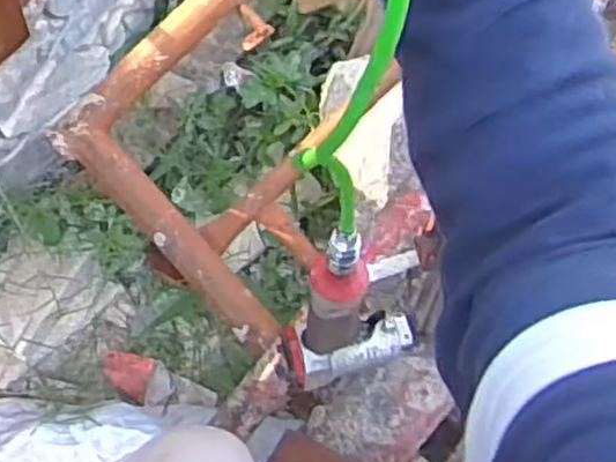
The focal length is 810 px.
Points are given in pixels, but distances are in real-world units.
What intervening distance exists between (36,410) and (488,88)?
2.796 ft

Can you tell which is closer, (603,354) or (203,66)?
(603,354)

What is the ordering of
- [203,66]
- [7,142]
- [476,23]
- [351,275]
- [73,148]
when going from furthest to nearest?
[203,66] → [7,142] → [73,148] → [351,275] → [476,23]

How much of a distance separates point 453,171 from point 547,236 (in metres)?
0.051

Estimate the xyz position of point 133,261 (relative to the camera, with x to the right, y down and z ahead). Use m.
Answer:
(-0.237, 0.042, 1.090)

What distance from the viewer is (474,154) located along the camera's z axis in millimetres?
363

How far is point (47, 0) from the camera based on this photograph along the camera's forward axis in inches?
34.06

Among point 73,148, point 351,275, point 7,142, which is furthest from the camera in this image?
point 7,142

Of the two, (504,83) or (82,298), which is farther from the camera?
(82,298)

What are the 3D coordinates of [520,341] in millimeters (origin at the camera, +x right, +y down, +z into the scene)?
(86, 45, 338)

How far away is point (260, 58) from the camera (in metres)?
1.155

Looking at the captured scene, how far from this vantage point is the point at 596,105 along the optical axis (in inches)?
13.80

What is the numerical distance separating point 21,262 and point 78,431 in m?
0.240

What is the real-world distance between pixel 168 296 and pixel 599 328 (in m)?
0.804

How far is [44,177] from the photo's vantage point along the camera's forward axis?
1.121m

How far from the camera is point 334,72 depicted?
3.341ft

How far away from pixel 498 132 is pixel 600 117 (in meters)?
0.042

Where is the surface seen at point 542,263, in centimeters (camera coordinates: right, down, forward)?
(10.0, 1.4, 35.7)

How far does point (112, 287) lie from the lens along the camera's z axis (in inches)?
43.51

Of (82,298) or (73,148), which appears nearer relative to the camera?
(73,148)

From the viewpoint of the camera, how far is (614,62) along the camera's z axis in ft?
1.178

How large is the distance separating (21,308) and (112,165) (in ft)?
0.994

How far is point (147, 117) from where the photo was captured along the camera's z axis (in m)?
1.149
